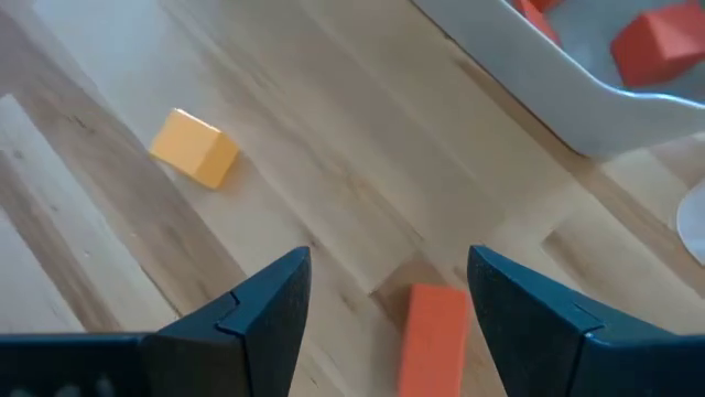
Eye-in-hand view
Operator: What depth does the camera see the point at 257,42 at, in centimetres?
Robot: about 23.7 centimetres
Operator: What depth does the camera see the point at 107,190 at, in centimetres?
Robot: about 21.8 centimetres
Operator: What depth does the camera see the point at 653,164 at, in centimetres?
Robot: about 21.6 centimetres
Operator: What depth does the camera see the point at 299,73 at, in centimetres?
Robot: about 23.2 centimetres
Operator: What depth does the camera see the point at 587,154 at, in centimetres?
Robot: about 21.3 centimetres
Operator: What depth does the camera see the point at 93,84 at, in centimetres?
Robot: about 23.3 centimetres
